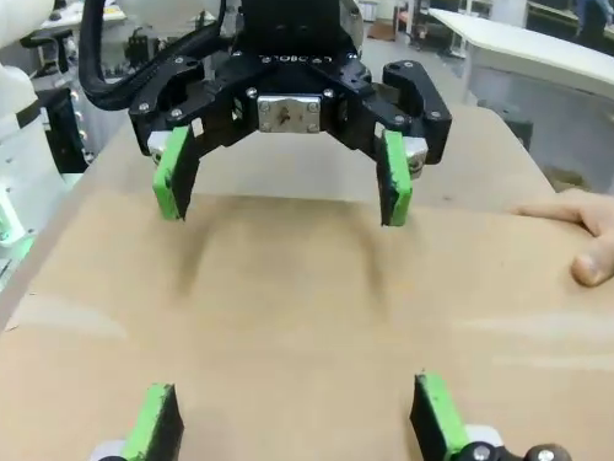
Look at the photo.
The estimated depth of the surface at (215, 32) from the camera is 26.9 cm.
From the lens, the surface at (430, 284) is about 21.9 cm away.
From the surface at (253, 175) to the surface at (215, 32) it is 23.0 cm.
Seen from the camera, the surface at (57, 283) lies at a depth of 19.9 cm.
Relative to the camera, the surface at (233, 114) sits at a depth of 21.7 cm.
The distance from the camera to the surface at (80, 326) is 18.0 cm.
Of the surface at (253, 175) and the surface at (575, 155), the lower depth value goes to the surface at (253, 175).
